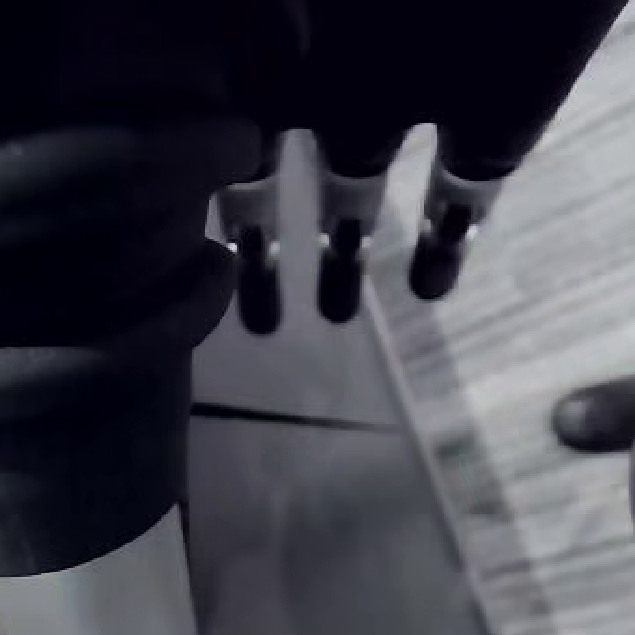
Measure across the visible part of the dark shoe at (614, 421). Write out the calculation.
True size ≈ 6.4 cm
Endpoints: (605, 384), (621, 451)
Apparent size = sqrt((621 - 605)^2 + (451 - 384)^2) = 69 px
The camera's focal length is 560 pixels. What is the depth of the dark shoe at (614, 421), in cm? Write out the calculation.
Distance from the camera = focal length * true size / apparent size = 560 * 6.4 / 69 = 51.9 cm
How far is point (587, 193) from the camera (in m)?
0.54
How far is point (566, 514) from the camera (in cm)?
54.6
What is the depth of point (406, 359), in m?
0.63
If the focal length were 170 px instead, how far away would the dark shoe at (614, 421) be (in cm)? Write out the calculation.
Distance from the camera = focal length * true size / apparent size = 170 * 6.4 / 69 = 15.8 cm
